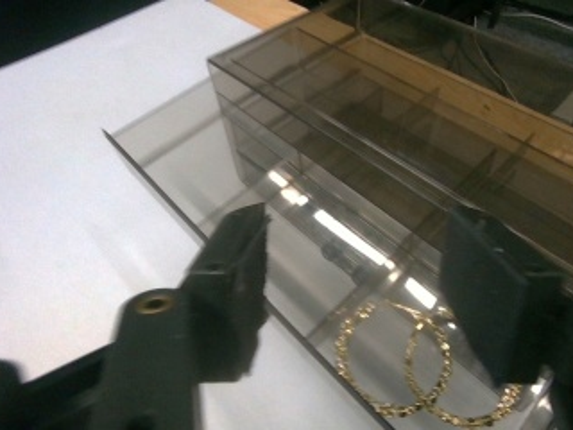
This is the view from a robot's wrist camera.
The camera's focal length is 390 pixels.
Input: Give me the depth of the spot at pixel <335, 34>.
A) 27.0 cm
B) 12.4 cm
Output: A) 27.0 cm
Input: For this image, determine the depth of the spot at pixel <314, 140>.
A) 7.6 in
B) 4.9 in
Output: A) 7.6 in
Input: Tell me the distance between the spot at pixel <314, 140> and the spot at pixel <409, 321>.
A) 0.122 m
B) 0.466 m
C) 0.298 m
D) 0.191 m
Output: A) 0.122 m
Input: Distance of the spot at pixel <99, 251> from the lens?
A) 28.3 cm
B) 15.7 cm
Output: A) 28.3 cm
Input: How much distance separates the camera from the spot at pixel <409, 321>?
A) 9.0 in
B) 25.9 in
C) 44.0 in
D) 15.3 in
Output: A) 9.0 in
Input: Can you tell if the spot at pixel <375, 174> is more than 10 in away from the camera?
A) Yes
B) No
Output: B) No
